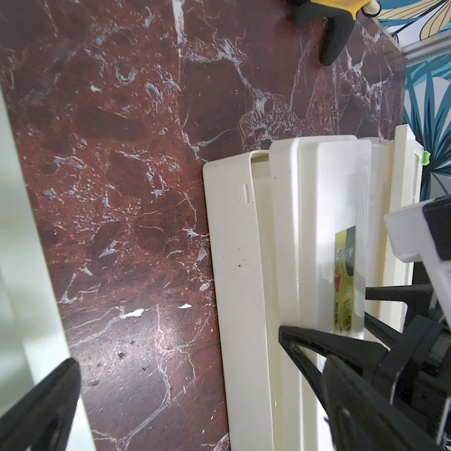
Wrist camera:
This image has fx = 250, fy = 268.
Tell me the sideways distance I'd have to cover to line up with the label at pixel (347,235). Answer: Right: 11 centimeters.
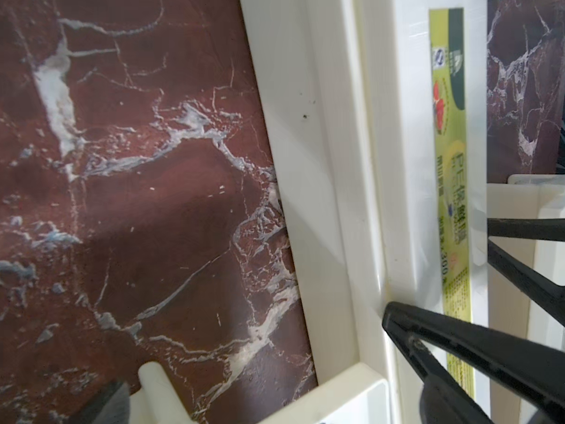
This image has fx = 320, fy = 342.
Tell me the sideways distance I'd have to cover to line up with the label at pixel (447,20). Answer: Right: 7 centimeters.
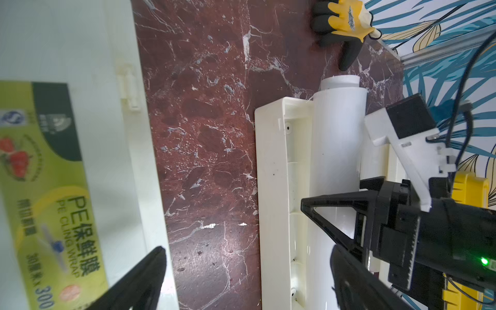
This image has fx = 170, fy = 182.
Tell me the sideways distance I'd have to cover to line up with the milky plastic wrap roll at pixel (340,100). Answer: Right: 10 centimeters.
